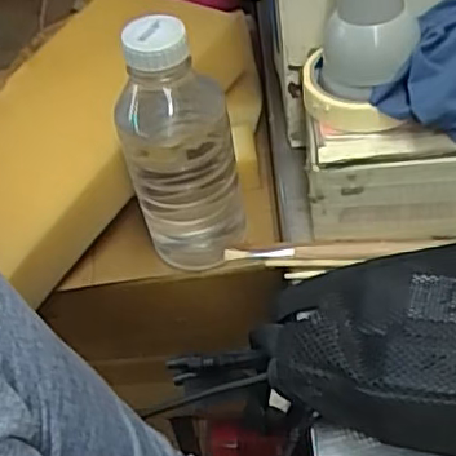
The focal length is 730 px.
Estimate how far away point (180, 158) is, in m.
0.568
